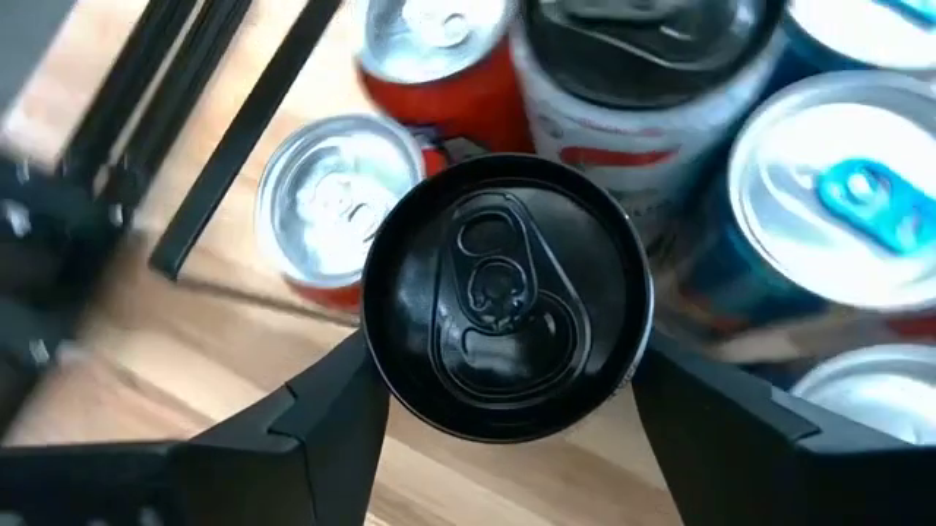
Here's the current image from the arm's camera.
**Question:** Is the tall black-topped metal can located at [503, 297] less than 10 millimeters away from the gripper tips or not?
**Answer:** no

